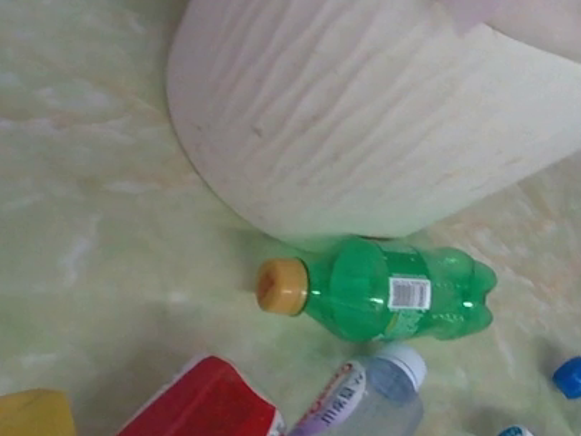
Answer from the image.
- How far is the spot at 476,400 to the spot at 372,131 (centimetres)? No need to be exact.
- As the crow flies, the spot at 476,400 to the spot at 372,131 is 24 cm.
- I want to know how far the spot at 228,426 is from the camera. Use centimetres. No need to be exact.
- The image puts the spot at 228,426 at a depth of 24 cm.
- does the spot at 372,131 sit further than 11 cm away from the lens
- Yes.
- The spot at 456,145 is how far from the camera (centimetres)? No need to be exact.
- The spot at 456,145 sits 24 cm from the camera.
